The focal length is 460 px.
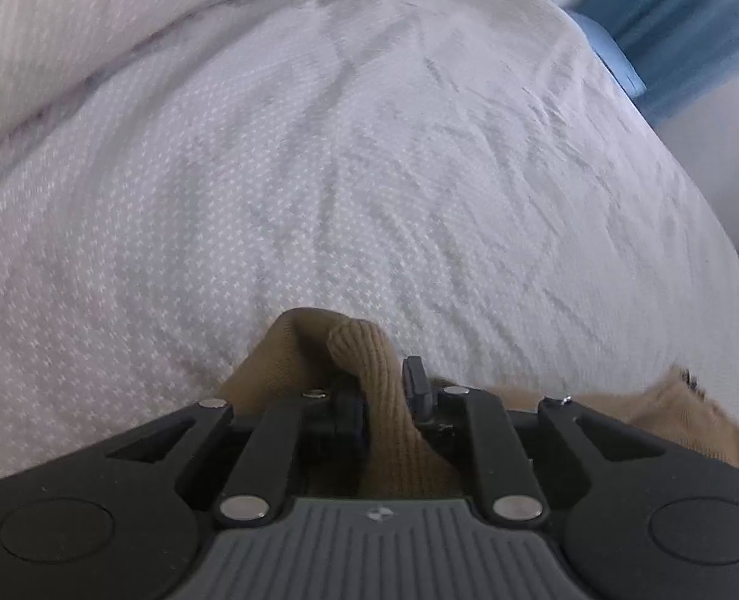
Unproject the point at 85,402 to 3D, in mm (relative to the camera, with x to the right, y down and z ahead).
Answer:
(-113, 43, 158)

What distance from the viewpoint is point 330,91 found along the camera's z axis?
0.286 m

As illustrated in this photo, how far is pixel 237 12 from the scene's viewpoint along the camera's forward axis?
0.262 metres

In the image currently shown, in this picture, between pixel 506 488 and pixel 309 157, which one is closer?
pixel 506 488

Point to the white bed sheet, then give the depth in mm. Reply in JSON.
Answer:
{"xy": [321, 152], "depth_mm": 266}

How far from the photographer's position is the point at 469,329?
269mm

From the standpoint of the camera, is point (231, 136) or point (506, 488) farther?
point (231, 136)

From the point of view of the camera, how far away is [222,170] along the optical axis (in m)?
0.228

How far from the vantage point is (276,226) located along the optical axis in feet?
0.768

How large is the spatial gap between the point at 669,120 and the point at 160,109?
85.53 inches

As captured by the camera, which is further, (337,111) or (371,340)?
(337,111)

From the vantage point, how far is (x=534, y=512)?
60mm

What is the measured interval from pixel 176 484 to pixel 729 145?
2.344 meters

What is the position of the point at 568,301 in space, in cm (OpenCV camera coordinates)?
(14.5, 0.3, 31.9)

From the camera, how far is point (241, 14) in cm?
26.4

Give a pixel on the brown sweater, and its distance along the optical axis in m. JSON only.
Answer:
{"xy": [376, 419], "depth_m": 0.109}

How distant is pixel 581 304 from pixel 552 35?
0.352m

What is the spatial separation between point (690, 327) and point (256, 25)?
19.41 inches

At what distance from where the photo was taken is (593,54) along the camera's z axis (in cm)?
51.7
